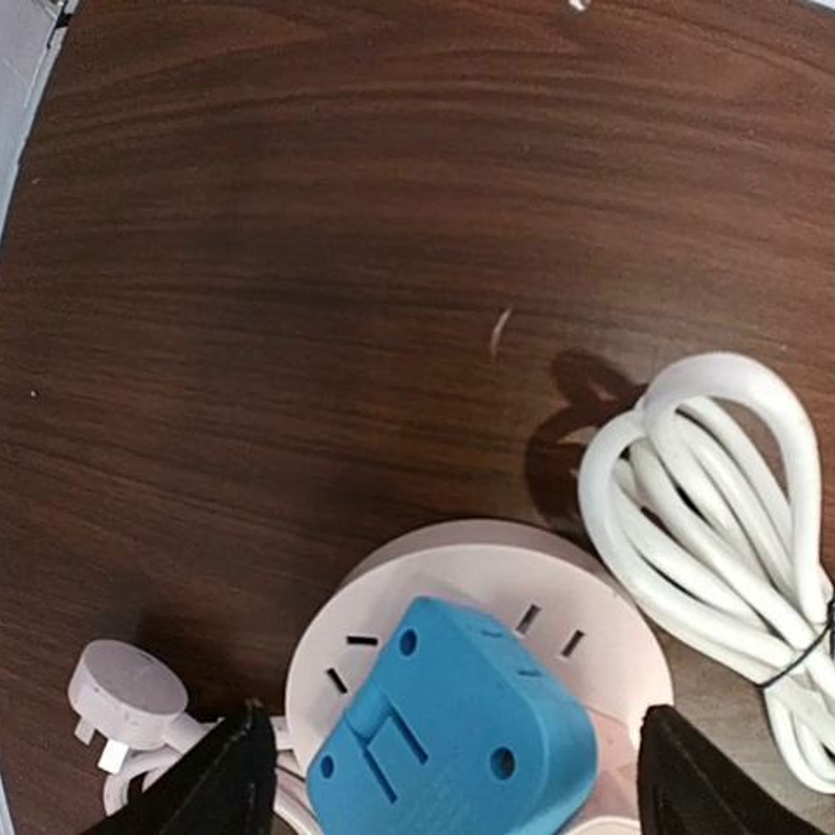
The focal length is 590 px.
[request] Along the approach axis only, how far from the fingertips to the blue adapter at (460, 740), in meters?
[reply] About 0.006m.
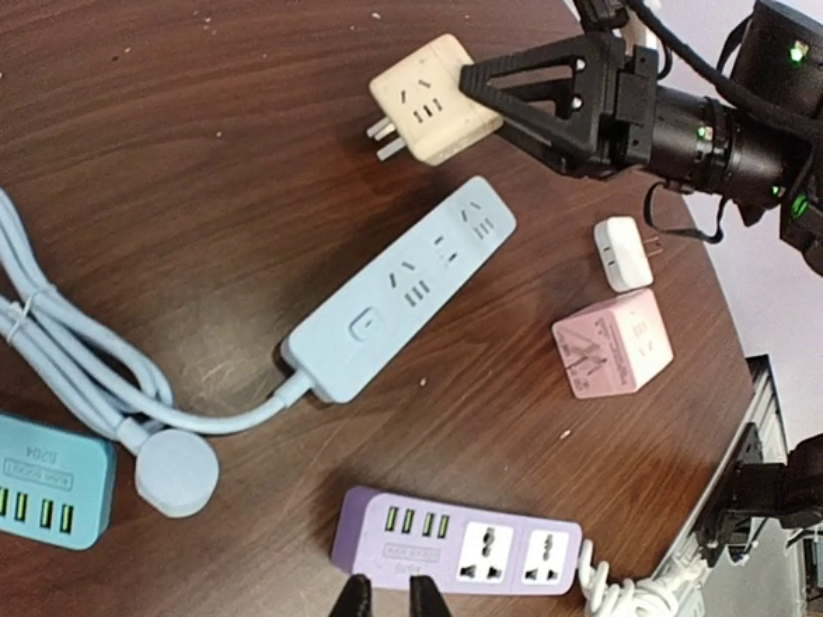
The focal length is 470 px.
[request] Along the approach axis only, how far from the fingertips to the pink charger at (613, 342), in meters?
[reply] About 0.203m.
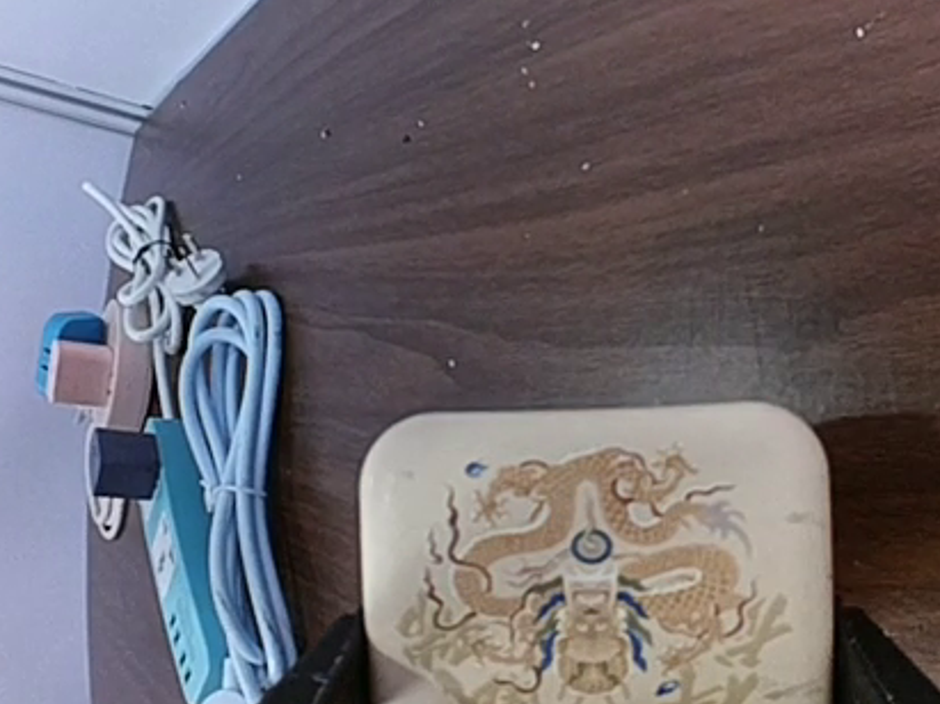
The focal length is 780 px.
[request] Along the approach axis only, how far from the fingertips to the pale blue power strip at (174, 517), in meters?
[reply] About 0.177m.
